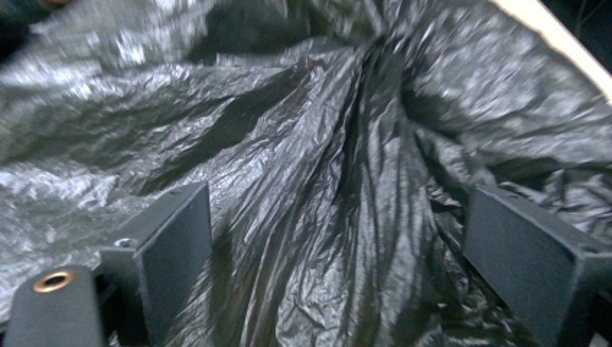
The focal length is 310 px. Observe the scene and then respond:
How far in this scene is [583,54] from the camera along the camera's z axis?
1.423ft

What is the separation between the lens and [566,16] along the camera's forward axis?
1.257 meters

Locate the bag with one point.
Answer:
[361, 145]
